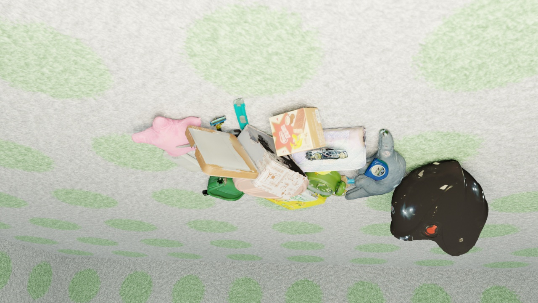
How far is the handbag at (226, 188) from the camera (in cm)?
132.1
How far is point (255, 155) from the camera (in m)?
0.862
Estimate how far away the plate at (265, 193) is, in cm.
115.4
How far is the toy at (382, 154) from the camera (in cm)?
110.2
